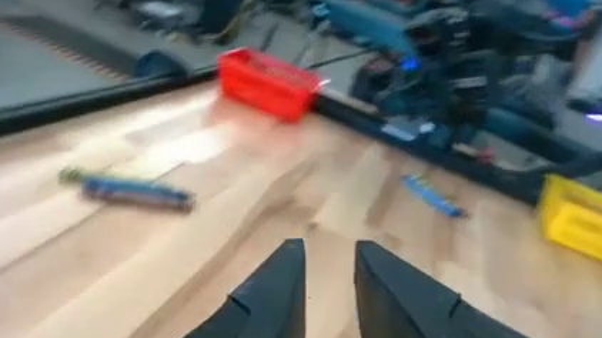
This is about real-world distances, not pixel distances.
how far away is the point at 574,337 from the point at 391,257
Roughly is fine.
0.41 metres
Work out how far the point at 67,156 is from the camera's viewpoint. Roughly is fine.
0.42 metres
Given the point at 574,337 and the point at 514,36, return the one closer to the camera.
the point at 574,337
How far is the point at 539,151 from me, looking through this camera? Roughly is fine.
0.94 metres
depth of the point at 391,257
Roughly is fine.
0.10 metres
